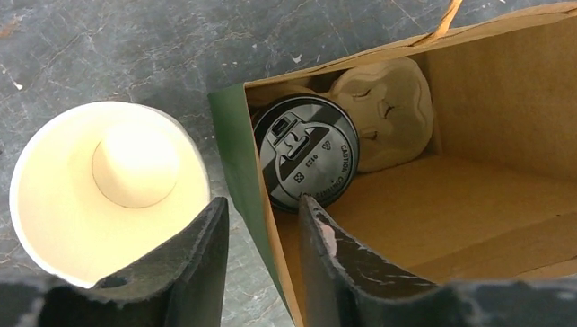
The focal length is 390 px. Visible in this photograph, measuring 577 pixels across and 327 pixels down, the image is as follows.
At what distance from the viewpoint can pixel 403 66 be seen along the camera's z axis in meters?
0.376

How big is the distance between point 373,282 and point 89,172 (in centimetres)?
24.0

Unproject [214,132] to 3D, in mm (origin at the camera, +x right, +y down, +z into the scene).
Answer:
(-76, -32, 391)

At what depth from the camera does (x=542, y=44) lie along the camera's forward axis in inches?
9.95

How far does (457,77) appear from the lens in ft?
1.119

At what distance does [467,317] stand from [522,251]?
0.201 m

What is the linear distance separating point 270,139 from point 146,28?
0.193m

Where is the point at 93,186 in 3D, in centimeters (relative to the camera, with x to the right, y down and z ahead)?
(-13.4, 1.6, 26.0)

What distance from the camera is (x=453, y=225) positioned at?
0.812ft

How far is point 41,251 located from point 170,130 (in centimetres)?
8.0

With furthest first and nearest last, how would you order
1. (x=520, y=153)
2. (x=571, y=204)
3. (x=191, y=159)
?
(x=520, y=153)
(x=571, y=204)
(x=191, y=159)

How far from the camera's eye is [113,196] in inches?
10.72

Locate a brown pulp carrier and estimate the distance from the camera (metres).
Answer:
(383, 110), 0.408 metres

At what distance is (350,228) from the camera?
269 mm

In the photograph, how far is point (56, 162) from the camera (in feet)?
0.635

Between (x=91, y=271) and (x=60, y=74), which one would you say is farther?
(x=60, y=74)

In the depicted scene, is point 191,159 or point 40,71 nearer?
point 191,159

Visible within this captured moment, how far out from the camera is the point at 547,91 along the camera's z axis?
0.260 meters
